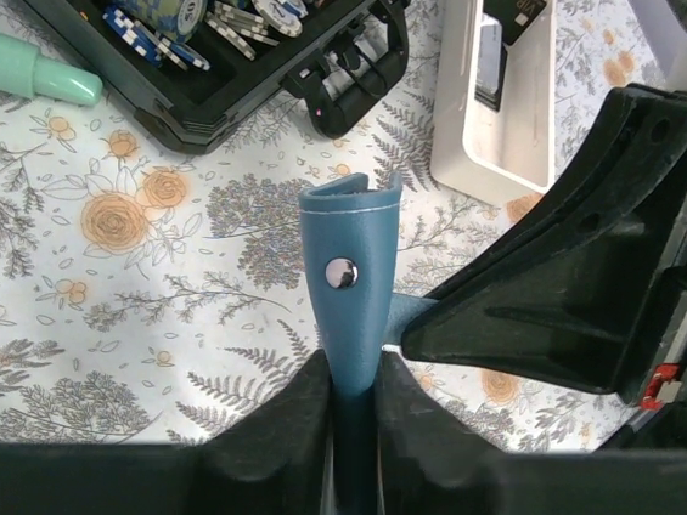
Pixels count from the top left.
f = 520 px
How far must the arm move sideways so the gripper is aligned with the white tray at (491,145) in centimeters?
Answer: 12.7 right
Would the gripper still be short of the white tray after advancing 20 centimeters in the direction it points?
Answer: yes
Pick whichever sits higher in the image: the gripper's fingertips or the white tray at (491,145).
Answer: the white tray at (491,145)
